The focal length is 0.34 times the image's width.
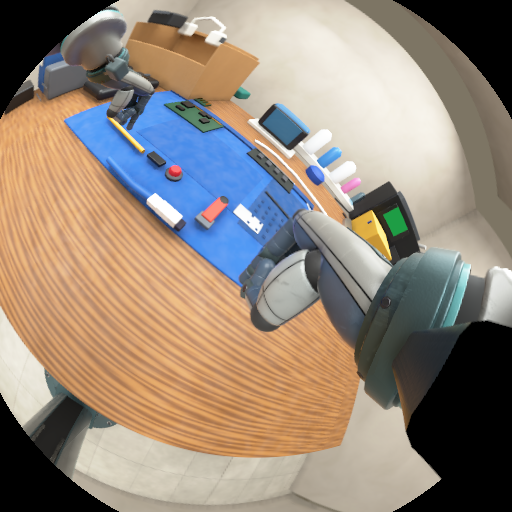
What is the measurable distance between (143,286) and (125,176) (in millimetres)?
255

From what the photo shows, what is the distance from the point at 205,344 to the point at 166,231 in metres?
0.266

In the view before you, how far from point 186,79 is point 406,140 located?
2030mm

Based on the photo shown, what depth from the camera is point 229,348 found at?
0.356m

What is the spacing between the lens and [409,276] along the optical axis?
0.127ft

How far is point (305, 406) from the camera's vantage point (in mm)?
401

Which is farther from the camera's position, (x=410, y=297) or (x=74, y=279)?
(x=74, y=279)

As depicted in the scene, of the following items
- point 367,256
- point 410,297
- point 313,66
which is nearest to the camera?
point 410,297

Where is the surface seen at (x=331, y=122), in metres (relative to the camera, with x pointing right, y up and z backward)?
(0.783, 1.385, -1.325)

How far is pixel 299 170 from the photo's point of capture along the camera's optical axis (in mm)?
971

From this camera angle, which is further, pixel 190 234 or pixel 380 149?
pixel 380 149

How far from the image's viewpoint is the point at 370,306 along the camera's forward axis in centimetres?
4.8

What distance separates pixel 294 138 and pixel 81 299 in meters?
1.124

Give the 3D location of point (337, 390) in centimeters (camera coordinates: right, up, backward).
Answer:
(33.2, -54.7, -50.9)

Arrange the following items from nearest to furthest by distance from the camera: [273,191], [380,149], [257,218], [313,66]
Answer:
[257,218] < [273,191] < [313,66] < [380,149]

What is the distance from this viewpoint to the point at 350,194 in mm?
1824

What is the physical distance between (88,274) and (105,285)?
45 mm

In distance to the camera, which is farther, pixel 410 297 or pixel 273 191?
pixel 273 191

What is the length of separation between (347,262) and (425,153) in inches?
91.50

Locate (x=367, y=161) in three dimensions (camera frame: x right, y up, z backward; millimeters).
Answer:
(1226, 1039, -1454)

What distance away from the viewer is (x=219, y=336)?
35.4 cm

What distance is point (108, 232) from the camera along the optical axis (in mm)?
276

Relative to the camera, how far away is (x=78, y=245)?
22.4 centimetres
